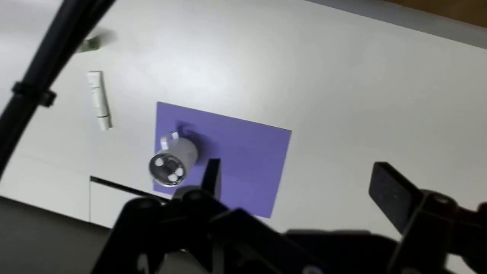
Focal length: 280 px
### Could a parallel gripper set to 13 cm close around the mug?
Yes

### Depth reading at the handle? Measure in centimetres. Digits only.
66.8

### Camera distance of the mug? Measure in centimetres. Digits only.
60.6

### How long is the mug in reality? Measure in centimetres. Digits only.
11.9

